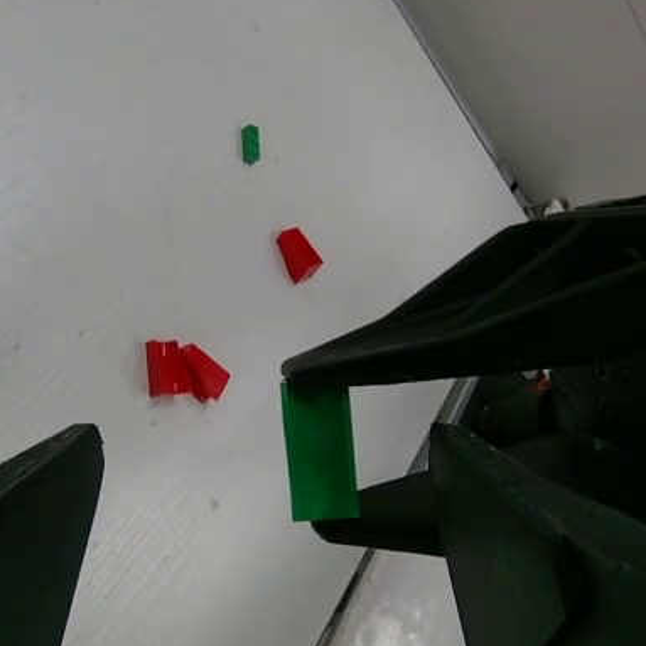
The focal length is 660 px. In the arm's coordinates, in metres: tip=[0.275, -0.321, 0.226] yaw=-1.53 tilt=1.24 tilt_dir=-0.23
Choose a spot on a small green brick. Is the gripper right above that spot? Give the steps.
Small green brick: at (317, 419)
Going straight down, the gripper lands at: (2, 492)
Offset right in the image ≈ 0.012 m
Offset up in the image ≈ 0.004 m
Image right, in the arm's axes = (cos(yaw), sin(yaw)) = (cos(-1.53), sin(-1.53)) = (0.041, -0.999)
Image up, in the arm's axes = (-sin(yaw), cos(yaw)) = (0.999, 0.041)
Move = offset right × image right + offset up × image up = 0.012 × (0.041, -0.999) + 0.004 × (0.999, 0.041) = (0.004, -0.012) m
New position = tip + move = (0.275, -0.321) + (0.004, -0.012) = (0.279, -0.333) m
Length of the move = √(0.004² + (-0.012)²) = 0.013 m
Lined up (within 0.02 m)? 0.013 < 0.02, so yes
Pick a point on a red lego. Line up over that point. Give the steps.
Red lego: at (302, 258)
Going straight down, the gripper lands at: (2, 492)
Offset right in the image ≈ 0.174 m
Offset up in the image ≈ 0.158 m
Image right, in the arm's axes = (cos(yaw), sin(yaw)) = (cos(-1.53), sin(-1.53)) = (0.041, -0.999)
Image up, in the arm's axes = (-sin(yaw), cos(yaw)) = (0.999, 0.041)
Move = offset right × image right + offset up × image up = 0.174 × (0.041, -0.999) + 0.158 × (0.999, 0.041) = (0.165, -0.167) m
New position = tip + move = (0.275, -0.321) + (0.165, -0.167) = (0.440, -0.488) m
Length of the move = √(0.165² + (-0.167)²) = 0.235 m
Lined up to begin with (within 0.02 m)? 0.235 ≥ 0.02, so no
